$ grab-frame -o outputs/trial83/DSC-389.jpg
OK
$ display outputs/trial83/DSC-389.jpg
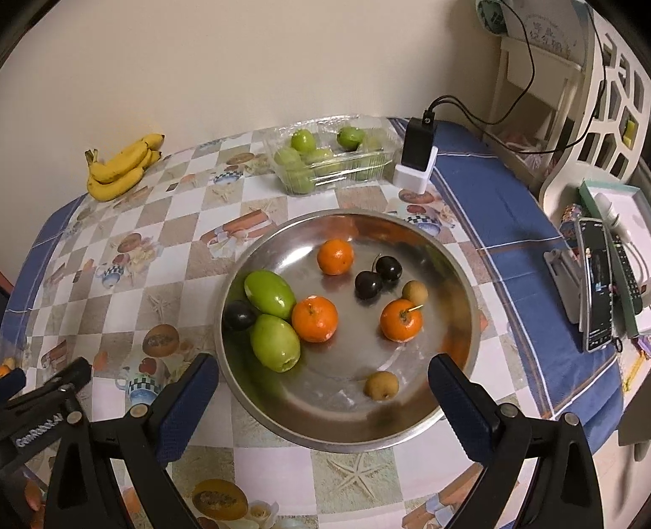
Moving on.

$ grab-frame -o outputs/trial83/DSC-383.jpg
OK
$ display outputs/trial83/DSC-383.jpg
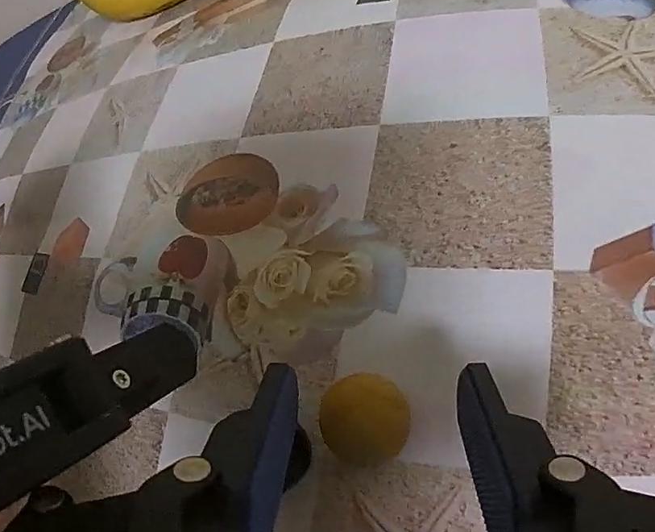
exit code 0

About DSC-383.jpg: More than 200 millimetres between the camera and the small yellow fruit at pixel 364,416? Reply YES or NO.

NO

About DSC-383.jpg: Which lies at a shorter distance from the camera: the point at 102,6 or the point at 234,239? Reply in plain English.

It looks like the point at 234,239 is nearer.

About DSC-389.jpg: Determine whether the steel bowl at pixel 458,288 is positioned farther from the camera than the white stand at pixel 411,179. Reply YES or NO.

NO

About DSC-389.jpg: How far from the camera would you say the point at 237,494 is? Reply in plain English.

Around 138 millimetres.

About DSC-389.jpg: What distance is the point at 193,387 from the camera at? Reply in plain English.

The camera is 77 millimetres from the point at 193,387.

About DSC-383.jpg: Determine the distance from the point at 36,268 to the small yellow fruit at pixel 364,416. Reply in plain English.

Somewhere around 216 millimetres.

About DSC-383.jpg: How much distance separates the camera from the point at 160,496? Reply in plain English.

I'd estimate 71 millimetres.

